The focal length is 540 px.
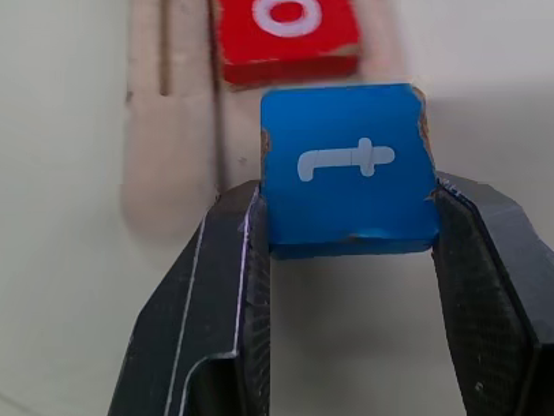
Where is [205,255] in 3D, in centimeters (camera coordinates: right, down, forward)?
(-1.0, 0.6, 7.4)

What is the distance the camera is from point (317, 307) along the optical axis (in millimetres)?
103

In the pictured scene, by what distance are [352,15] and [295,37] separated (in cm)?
1.4

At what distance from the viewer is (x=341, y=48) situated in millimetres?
110

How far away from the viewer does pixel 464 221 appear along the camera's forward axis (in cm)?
7.7

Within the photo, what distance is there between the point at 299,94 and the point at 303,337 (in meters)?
0.044

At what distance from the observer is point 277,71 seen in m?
0.111

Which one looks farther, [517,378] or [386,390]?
[386,390]

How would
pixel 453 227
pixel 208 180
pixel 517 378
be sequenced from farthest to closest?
pixel 208 180
pixel 453 227
pixel 517 378

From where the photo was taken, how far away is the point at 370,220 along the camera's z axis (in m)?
0.088

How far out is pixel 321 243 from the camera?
0.088 meters

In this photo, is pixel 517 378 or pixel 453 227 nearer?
pixel 517 378

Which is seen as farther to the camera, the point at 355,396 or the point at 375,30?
the point at 375,30

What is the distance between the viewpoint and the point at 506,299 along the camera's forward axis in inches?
2.49

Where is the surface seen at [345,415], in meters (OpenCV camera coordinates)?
(0.011, 0.034, 0.090)

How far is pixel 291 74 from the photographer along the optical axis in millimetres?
112

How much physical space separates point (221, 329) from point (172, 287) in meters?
0.010

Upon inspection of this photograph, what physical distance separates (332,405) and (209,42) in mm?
79

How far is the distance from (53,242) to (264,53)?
2.20 inches

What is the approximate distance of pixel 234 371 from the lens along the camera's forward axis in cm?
6.0

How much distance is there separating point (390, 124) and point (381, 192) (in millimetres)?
13

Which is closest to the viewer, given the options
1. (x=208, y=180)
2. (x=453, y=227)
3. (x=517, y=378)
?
(x=517, y=378)

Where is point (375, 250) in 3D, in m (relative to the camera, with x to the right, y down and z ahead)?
(0.017, 0.007, 0.090)
